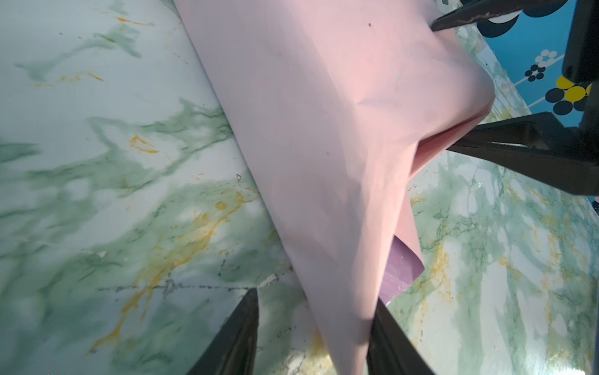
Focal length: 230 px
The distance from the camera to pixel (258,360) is 4.3in.
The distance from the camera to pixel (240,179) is 5.1in.
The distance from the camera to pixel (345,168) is 2.8in.
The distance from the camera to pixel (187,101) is 5.0in.
